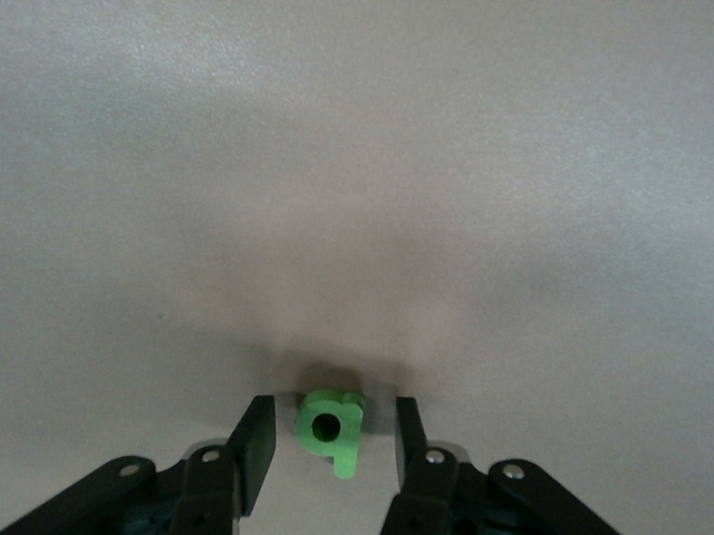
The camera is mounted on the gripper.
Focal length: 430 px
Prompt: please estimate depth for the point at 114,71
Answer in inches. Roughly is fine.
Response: 5 in

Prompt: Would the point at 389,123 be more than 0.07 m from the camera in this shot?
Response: yes

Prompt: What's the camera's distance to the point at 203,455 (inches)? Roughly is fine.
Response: 5 in

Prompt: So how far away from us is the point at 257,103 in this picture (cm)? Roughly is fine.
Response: 14 cm

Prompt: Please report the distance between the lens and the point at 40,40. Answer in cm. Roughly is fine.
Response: 13 cm

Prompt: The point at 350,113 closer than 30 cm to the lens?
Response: yes

